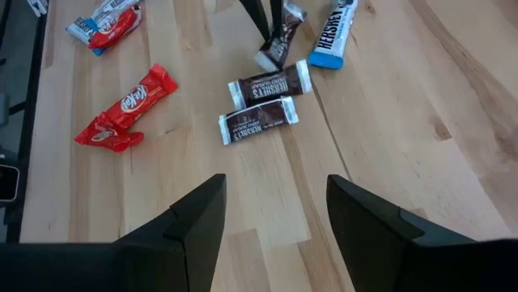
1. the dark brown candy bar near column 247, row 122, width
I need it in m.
I'd say 0.026 m.
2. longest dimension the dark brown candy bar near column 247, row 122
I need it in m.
That's around 0.076 m.
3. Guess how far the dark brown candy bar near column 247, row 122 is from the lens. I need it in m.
Roughly 0.254 m from the viewpoint.
